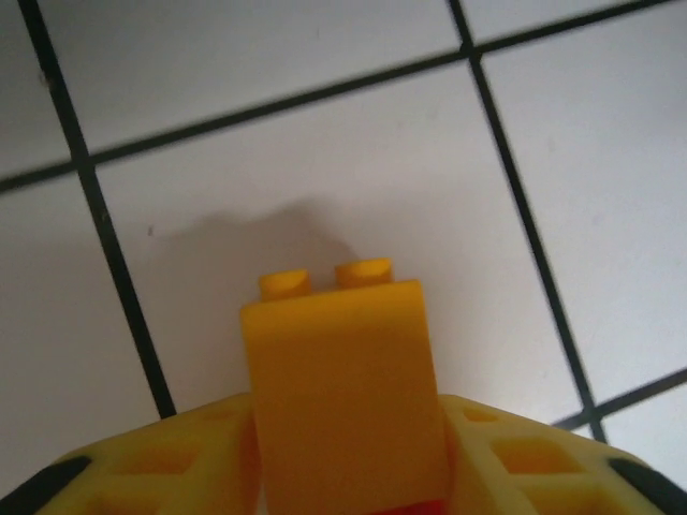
- I'm trying to figure out if the spot at 494,329 or the yellow-orange brick at 344,365 is closer to the camera. Which?
- the yellow-orange brick at 344,365
- What's the distance to the spot at 402,225 from the camera position?
- 10.6 cm
- If you measured from the camera, how much farther would the spot at 559,164 be than the spot at 181,465?
- 3.9 cm
- Farther one, the spot at 129,304 or the spot at 348,400?
- the spot at 129,304
- What's the as-the-crow-flies distance from the yellow-orange brick at 344,365 to the spot at 245,341?
- 1.7 cm
